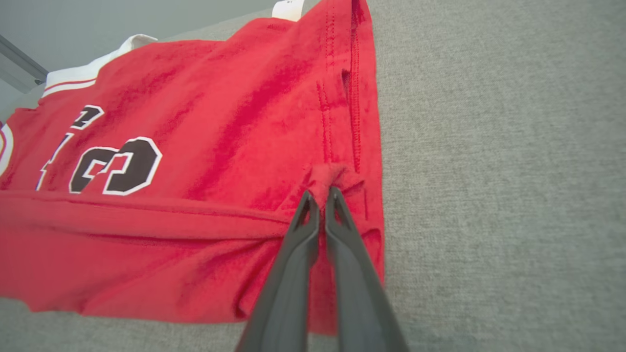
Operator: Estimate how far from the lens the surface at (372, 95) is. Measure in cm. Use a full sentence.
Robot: Seen from the camera, the surface at (372, 95) lies at a depth of 15.1 cm.
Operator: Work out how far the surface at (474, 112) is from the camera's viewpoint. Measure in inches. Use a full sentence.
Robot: The depth of the surface at (474, 112) is 5.1 in.
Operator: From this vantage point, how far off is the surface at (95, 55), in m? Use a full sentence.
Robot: Looking through the camera, the surface at (95, 55) is about 0.718 m away.
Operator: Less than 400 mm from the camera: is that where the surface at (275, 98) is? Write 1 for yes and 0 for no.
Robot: 1
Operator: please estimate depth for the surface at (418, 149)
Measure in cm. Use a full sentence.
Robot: The camera is separated from the surface at (418, 149) by 12.7 cm.
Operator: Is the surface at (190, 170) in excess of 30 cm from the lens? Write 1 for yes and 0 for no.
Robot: 0
